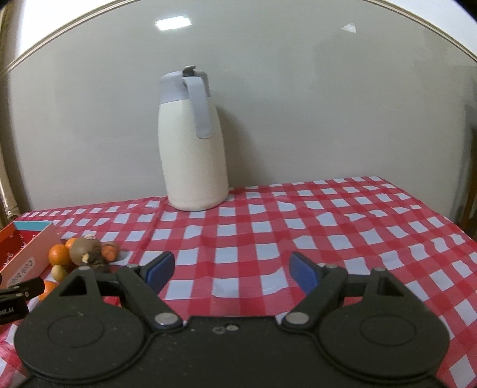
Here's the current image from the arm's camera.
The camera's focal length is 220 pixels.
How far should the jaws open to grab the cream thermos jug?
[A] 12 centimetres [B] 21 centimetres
A

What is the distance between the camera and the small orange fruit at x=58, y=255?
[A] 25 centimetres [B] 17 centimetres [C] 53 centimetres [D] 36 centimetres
A

